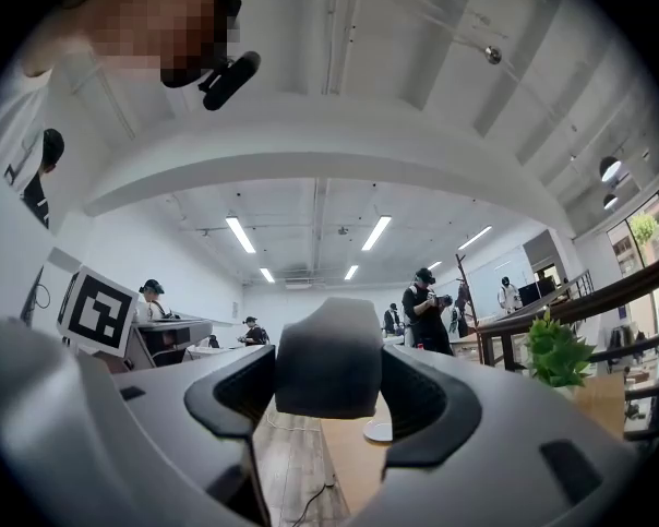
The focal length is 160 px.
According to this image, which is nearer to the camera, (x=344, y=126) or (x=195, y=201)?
(x=344, y=126)

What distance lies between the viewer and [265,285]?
6448 mm

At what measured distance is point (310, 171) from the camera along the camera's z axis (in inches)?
43.23

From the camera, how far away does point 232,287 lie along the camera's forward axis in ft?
17.791

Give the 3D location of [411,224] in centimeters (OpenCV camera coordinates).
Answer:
(238.2, -114.2, 444.4)

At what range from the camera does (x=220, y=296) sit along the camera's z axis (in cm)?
462.5

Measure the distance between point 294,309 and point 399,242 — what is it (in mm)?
4658

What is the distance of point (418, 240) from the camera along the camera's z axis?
5.327 meters

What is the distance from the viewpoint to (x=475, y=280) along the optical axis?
15.504 ft

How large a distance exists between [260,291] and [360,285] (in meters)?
4.167

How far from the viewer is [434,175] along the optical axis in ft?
3.759

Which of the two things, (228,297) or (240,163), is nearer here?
(240,163)

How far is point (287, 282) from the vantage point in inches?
249.49

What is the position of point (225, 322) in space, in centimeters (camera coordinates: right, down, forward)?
(-341.5, 192.8, 469.7)

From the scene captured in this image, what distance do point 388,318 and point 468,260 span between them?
143.63 inches

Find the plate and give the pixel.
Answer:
(380,431)

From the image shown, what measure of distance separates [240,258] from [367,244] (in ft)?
12.660
